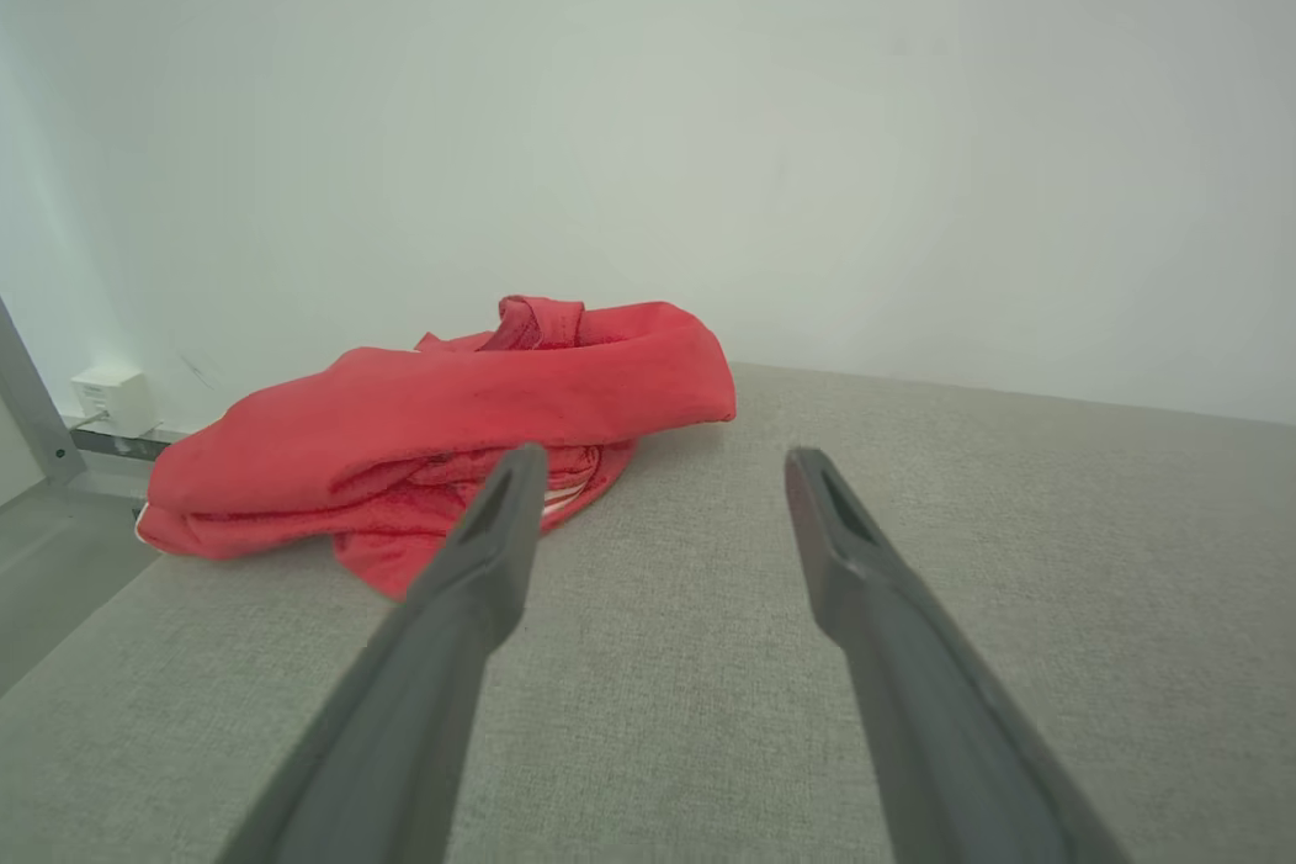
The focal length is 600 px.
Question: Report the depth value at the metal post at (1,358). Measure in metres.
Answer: 0.690 metres from the camera.

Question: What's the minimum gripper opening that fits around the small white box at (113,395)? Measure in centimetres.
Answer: Maybe 9.8 centimetres.

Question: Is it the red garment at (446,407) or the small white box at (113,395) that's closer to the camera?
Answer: The red garment is the nearer one.

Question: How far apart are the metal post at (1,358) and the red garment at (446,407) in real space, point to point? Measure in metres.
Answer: It's about 0.828 metres.

